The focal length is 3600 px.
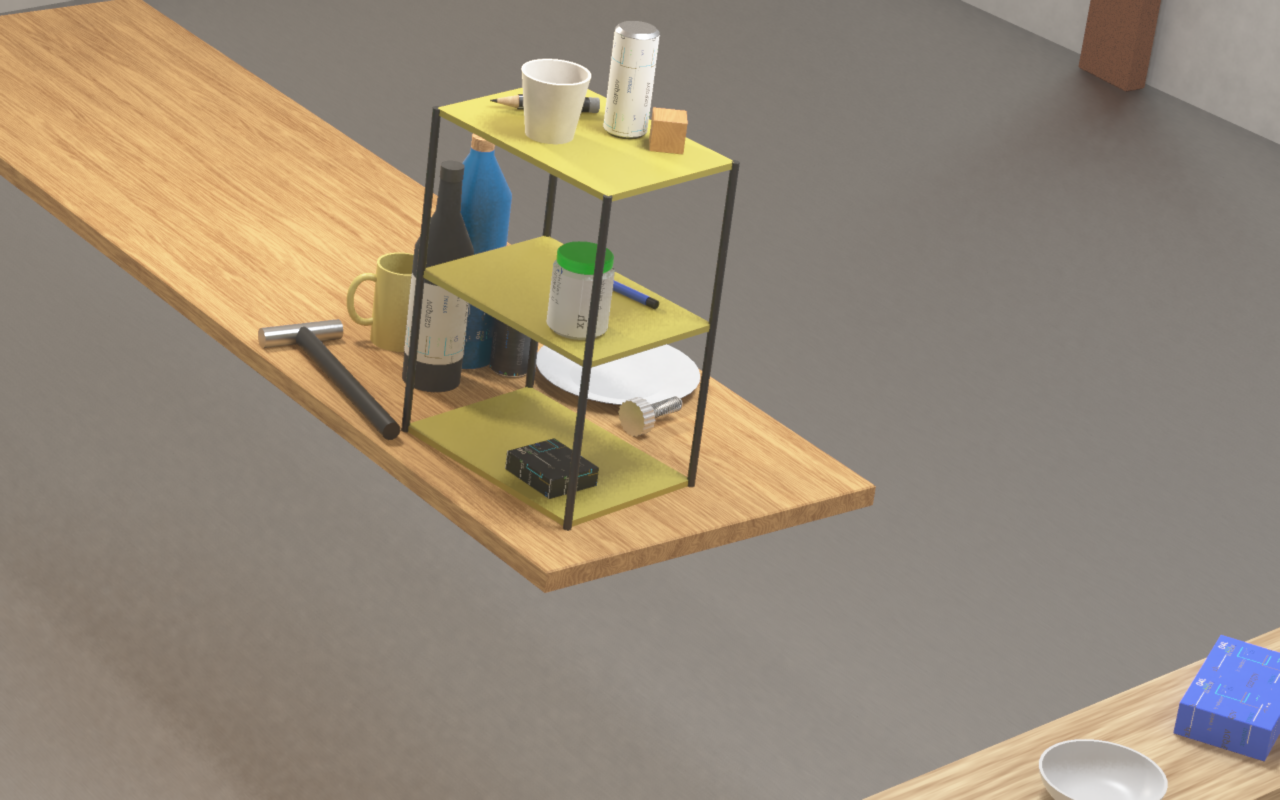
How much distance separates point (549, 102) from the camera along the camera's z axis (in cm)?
423.5

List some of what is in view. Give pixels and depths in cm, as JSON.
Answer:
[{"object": "cup", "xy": [553, 99], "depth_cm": 423.3}, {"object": "block", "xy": [668, 131], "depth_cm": 427.3}]

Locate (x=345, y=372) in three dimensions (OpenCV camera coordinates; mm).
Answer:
(-376, -35, 4590)

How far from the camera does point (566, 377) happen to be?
469.6cm

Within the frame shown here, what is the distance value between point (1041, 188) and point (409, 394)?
9.530 ft

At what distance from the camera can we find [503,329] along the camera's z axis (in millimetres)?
4659

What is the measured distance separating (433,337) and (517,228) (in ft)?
6.872

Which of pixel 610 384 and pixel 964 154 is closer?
pixel 610 384

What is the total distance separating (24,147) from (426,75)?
219.8cm

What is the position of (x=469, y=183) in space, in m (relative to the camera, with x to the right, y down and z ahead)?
(-0.218, -0.277, 4.598)

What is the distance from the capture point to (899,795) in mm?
3599

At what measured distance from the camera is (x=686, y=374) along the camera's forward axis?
4728 millimetres

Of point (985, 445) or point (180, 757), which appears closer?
point (180, 757)

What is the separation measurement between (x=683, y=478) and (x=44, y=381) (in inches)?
69.01

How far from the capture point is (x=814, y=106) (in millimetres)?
7413

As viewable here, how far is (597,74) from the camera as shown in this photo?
7433 millimetres

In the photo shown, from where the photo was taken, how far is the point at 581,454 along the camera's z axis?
14.758 feet

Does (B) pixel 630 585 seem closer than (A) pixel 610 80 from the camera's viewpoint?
No
